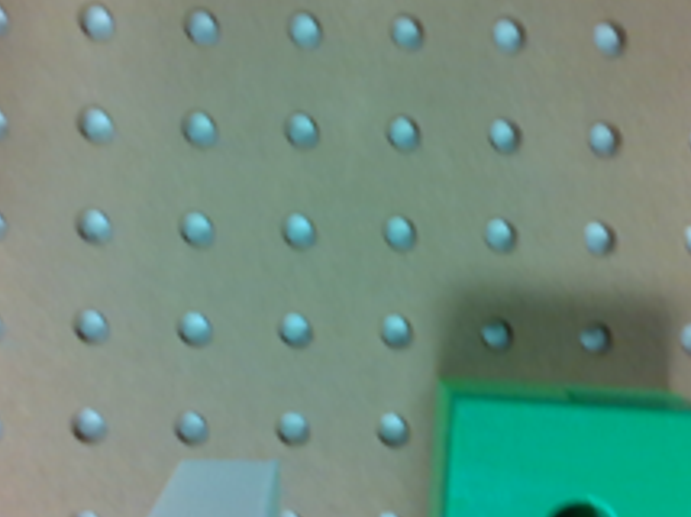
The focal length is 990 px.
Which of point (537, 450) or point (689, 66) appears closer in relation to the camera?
point (537, 450)

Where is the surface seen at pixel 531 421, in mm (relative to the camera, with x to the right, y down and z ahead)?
(41, 36, 220)

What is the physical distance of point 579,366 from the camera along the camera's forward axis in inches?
9.60

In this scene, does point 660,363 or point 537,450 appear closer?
point 537,450

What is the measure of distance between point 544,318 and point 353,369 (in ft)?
0.16

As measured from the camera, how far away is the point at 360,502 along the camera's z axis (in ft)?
0.80

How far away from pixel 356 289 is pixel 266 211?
29mm

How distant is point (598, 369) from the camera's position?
0.801 ft

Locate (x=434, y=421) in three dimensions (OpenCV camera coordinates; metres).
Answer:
(0.022, 0.040, 0.242)

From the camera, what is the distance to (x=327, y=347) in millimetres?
240

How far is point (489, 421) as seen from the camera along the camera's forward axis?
0.22 m

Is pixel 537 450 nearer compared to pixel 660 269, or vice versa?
pixel 537 450

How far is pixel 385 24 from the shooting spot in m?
0.24

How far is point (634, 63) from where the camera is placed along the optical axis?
0.788 feet

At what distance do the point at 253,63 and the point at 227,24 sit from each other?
0.036 ft

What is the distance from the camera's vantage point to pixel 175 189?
23.5 cm

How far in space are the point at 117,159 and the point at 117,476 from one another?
7.6cm

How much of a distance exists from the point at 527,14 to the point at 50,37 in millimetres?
114

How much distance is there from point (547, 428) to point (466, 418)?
0.059ft

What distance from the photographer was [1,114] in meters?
0.23

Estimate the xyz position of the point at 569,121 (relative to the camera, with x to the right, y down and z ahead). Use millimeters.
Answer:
(54, -33, 240)
